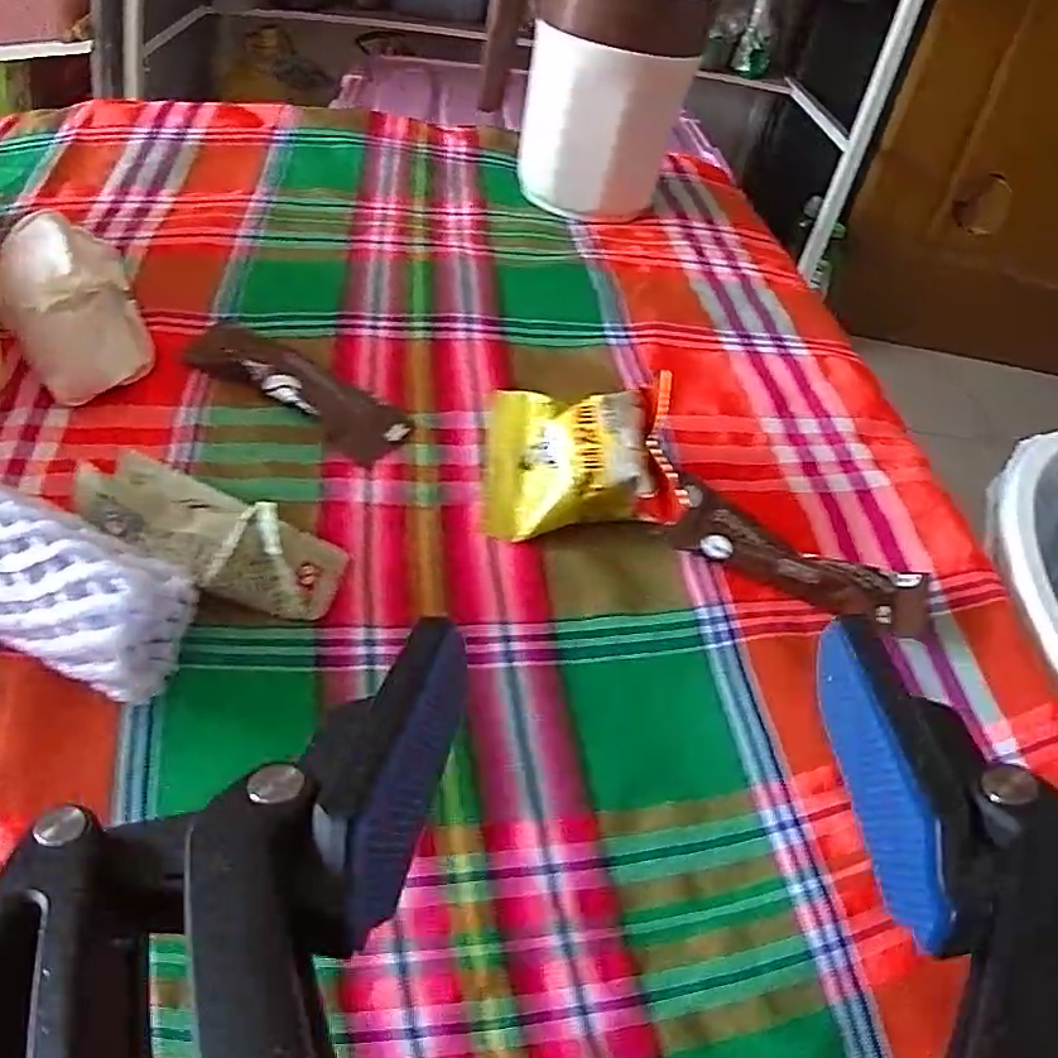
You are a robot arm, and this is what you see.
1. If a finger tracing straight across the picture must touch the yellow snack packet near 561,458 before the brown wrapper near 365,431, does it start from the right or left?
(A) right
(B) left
A
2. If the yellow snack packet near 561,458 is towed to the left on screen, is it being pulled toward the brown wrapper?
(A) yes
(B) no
A
